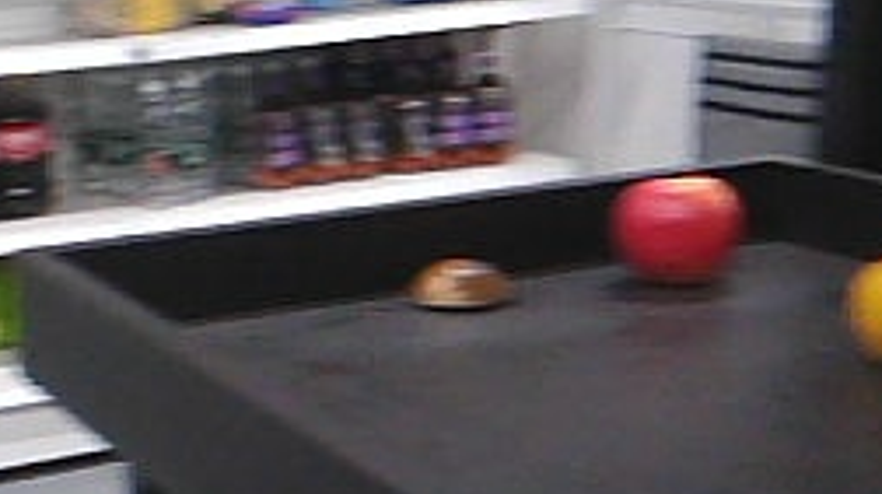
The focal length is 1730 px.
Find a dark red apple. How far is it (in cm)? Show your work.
Pixel: (677, 225)
Opposite edges: (610, 229), (743, 229)
Size in pixels = 743 - 610 = 133 px
Physical size ≈ 10.3 cm
Depth = focal length * physical size / size in pixels = 1730 * 10.3 / 133 = 134.0 cm
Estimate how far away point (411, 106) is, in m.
3.24
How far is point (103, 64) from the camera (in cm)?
297.5
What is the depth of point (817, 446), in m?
1.02
